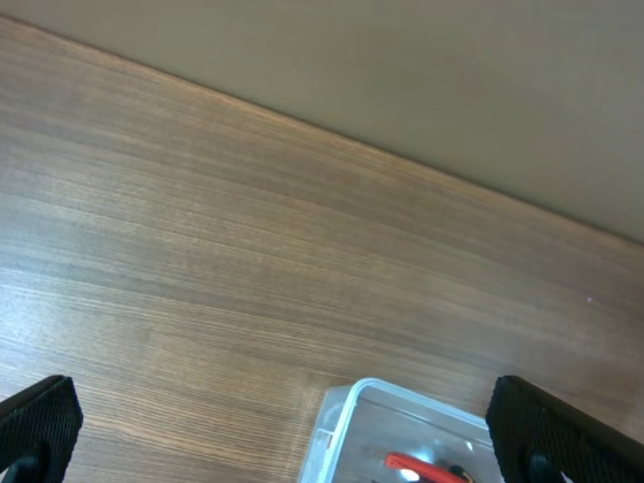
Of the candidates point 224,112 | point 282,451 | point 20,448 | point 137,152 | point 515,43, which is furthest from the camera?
point 224,112

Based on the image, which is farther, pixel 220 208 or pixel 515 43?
pixel 220 208

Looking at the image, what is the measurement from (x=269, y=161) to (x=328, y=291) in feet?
0.54

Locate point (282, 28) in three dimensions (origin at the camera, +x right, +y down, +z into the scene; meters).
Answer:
(-0.038, -0.201, 0.408)

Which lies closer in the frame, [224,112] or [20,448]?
[20,448]

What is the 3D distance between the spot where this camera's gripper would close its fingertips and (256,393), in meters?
0.36

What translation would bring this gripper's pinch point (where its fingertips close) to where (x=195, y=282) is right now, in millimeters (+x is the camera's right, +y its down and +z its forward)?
(-122, 8, 345)

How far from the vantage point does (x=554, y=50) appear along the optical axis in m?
0.38

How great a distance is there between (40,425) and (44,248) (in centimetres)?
39.2

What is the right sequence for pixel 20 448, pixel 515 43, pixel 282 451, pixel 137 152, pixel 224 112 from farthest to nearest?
pixel 224 112, pixel 137 152, pixel 282 451, pixel 515 43, pixel 20 448

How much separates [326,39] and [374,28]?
1.87 inches

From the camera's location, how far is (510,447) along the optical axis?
9.1cm

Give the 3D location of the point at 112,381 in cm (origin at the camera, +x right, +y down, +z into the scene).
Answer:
(-19.6, 13.1, 39.0)

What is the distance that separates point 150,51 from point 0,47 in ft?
0.53

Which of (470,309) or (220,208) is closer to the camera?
(220,208)

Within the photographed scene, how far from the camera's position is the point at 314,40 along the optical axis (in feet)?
1.36

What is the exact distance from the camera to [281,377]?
44.0cm

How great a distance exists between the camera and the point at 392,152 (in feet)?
1.84

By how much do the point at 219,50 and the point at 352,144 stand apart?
0.19 metres

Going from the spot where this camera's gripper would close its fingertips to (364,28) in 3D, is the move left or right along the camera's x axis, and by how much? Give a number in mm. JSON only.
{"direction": "right", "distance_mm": 46}

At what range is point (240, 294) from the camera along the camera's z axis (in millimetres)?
451

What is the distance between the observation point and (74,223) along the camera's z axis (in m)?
0.42

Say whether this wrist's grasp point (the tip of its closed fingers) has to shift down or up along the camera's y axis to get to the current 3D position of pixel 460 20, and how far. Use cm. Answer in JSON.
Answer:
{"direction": "up", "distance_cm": 21.6}

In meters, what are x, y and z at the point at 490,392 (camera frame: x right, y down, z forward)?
(0.191, 0.172, 0.509)

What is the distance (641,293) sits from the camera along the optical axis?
623 mm

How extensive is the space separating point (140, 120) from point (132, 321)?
0.22m

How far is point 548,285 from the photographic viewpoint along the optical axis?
57.7 cm
